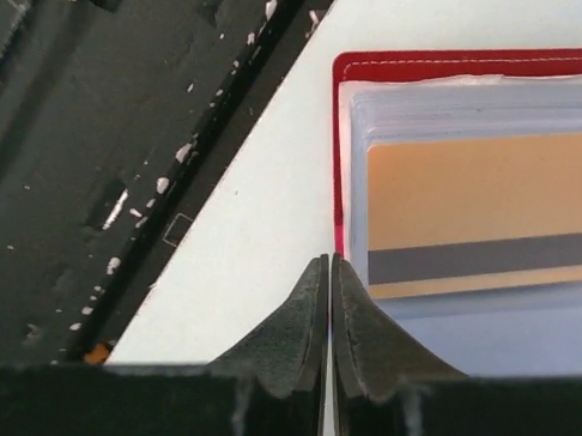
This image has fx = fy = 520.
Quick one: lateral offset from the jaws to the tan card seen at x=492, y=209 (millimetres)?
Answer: 53 mm to the right
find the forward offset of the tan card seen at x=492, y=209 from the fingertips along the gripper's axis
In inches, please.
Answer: 1 in
